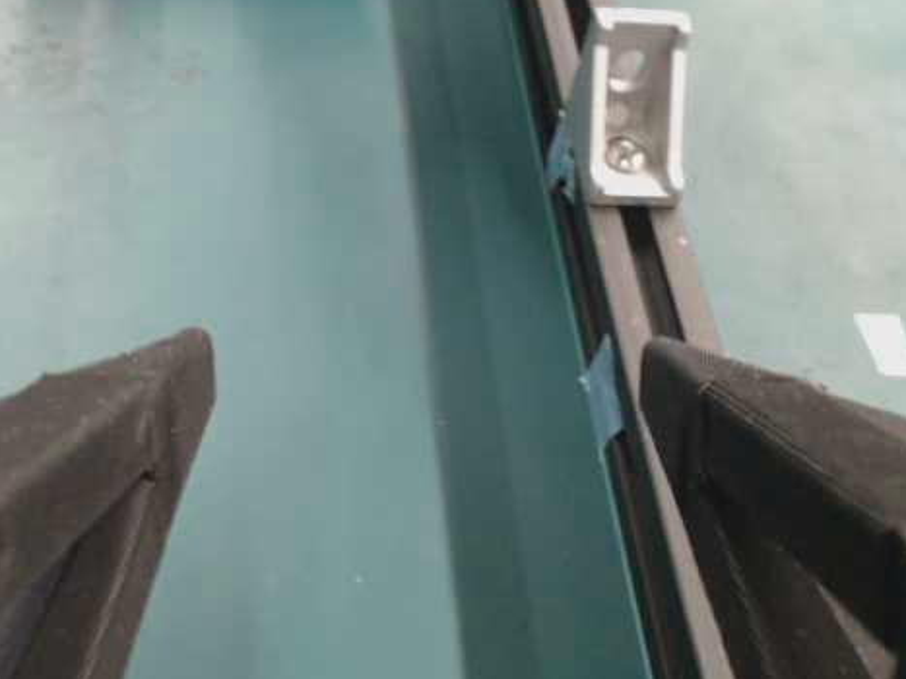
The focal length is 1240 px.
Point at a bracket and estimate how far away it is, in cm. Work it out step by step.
Position in the image: (637, 111)
Endpoints: (619, 205), (626, 9)
Span in the image = √((626 - 619)² + (205 - 9)²) = 196 px
True span ≈ 3.8 cm
Distance from the camera = focal length · true span / span in the image = 1240 · 3.8 / 196 = 24.0 cm
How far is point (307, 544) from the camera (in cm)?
22.8
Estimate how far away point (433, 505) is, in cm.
23.7
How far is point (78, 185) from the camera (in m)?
0.282
